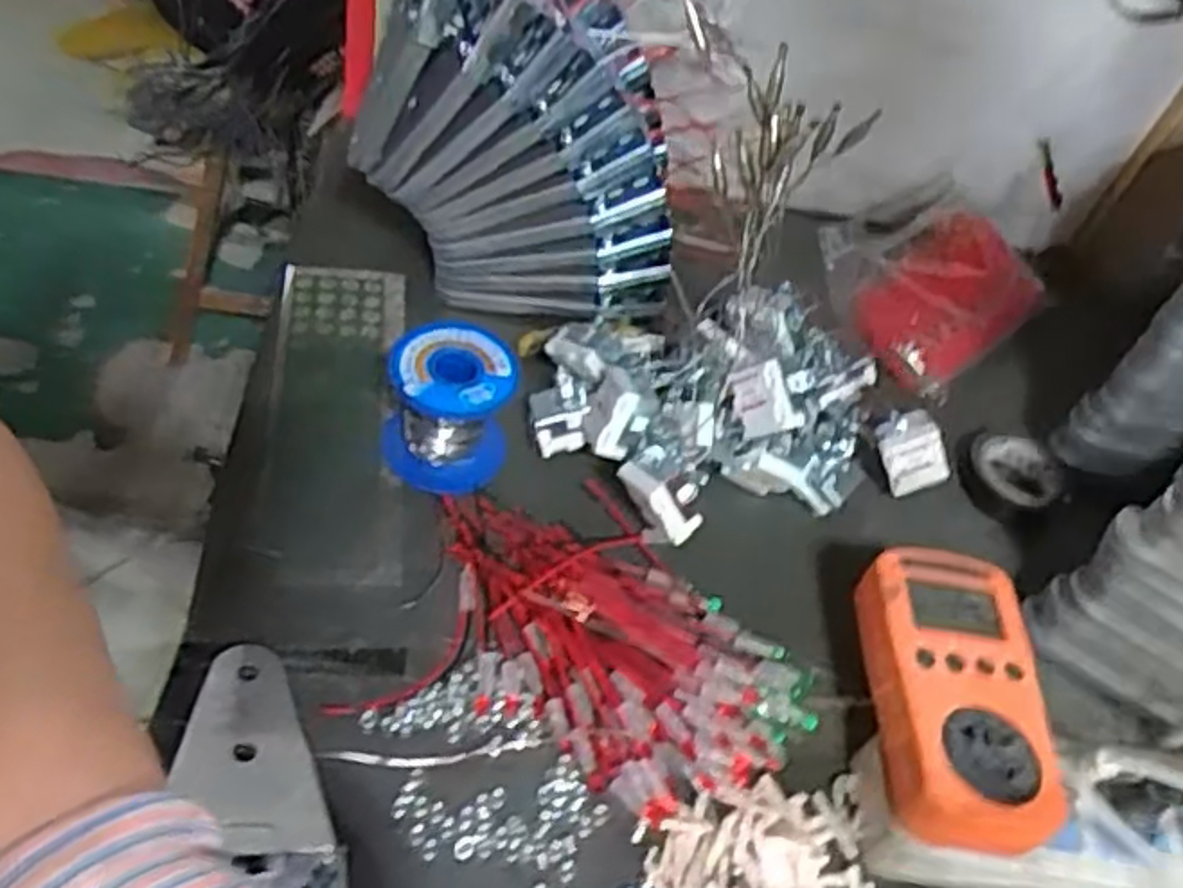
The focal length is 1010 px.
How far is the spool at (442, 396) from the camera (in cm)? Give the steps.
Endpoints: (450, 319), (450, 495)
Physical size ≈ 8.9 cm
Size in the image = 495 - 319 = 176 px
Depth = focal length · physical size / size in the image = 1010 · 8.9 / 176 = 51.1 cm
